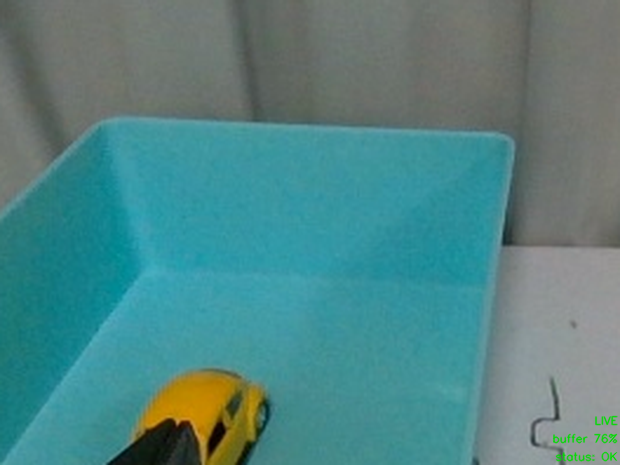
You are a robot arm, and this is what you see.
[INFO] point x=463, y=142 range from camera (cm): 49.8
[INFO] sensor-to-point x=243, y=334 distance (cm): 53.7
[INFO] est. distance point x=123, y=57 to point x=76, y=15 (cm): 3.4
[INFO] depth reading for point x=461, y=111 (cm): 53.9
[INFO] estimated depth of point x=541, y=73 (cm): 51.1
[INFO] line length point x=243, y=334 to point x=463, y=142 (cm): 16.3
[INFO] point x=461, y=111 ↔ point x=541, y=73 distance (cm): 5.3
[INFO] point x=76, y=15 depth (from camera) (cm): 55.5
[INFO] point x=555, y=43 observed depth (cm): 49.9
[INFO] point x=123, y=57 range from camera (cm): 55.6
